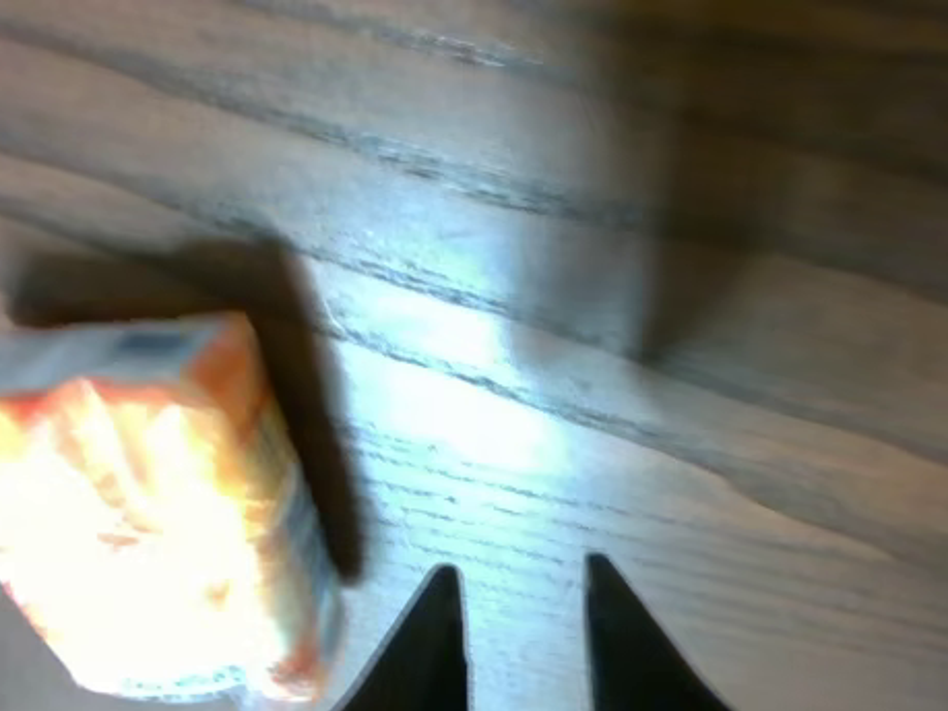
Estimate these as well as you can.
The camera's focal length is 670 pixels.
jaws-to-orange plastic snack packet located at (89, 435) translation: 5.9cm to the left, then 2.3cm up, then 1.1cm forward
